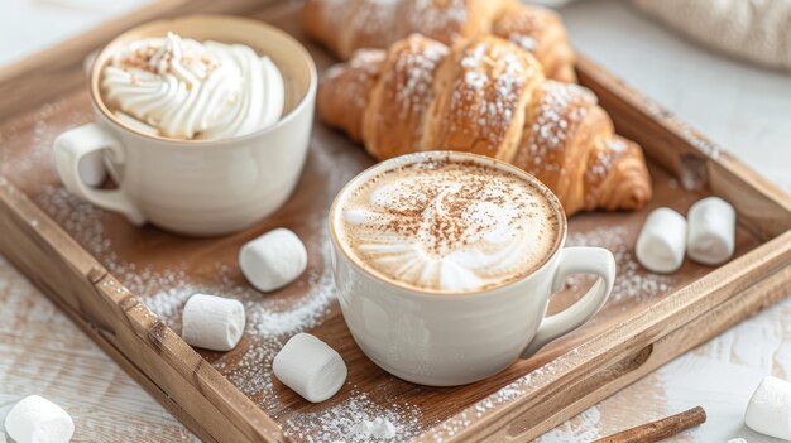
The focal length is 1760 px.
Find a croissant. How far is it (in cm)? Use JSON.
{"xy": [487, 115], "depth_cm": 77.3}
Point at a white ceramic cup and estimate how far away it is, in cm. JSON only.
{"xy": [464, 316], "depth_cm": 66.6}
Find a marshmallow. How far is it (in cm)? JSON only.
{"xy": [310, 367], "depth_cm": 69.7}
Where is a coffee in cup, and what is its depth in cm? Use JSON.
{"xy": [456, 265], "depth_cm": 66.7}
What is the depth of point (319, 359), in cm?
70.1
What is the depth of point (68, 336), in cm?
76.7
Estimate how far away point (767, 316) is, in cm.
76.8
